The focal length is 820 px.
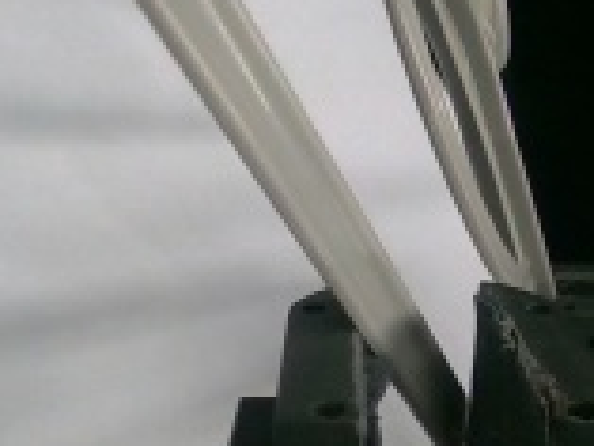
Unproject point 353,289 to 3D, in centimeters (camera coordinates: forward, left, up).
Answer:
(9.0, -0.6, -0.7)

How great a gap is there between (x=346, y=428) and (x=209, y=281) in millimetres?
214

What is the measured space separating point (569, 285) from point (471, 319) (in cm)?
19.8

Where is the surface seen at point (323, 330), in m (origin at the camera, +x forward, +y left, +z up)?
(0.096, -0.003, -0.013)

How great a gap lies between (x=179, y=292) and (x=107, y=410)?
0.06m

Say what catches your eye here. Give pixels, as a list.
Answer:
- bar (247, 81)

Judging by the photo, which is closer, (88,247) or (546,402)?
(546,402)

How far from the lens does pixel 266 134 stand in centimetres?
8.4

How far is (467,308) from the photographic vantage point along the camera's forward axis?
412 mm

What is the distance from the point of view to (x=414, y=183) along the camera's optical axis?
436mm

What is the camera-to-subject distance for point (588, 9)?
123.7 centimetres

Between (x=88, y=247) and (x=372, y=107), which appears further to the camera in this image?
(x=372, y=107)

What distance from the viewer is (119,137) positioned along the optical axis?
0.29m

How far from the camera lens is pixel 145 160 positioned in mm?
295

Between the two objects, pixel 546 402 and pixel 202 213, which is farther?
pixel 202 213

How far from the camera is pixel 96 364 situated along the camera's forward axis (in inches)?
9.22

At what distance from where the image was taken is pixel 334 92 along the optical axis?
42.3 centimetres

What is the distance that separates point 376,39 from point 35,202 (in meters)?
0.29
